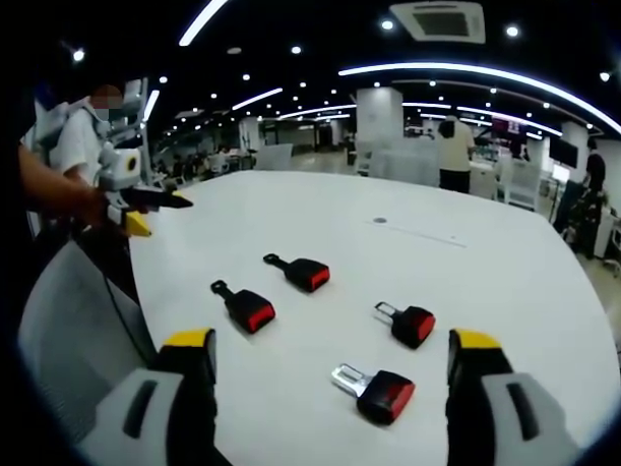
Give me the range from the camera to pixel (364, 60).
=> 131.6 in.
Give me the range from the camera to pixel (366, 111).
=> 195.7 in.
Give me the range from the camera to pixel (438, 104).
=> 180.7 in.
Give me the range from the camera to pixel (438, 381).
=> 6.6 in.
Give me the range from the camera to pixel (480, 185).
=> 86.1 in.
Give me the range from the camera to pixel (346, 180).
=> 45.2 in.
